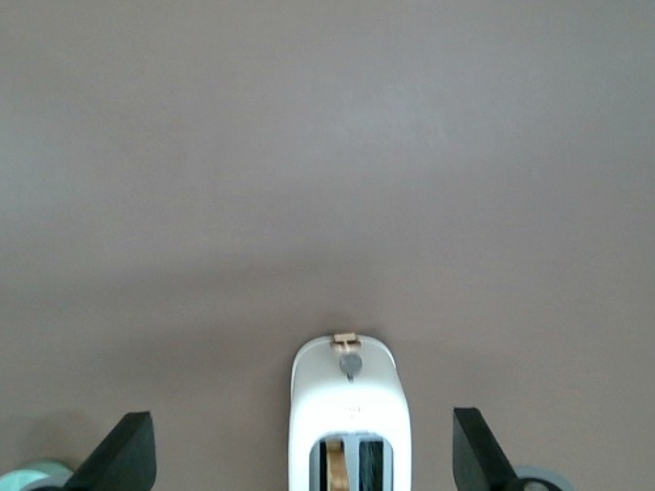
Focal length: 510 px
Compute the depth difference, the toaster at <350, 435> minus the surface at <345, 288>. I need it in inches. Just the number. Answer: -4.7
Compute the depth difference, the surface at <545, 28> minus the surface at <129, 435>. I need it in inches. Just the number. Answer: 19.2
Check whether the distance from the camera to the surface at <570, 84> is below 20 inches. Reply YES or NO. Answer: NO
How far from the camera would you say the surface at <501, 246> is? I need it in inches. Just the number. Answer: 26.4
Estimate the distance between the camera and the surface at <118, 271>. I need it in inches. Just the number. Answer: 26.6
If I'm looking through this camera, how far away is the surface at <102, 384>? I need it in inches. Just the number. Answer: 27.5
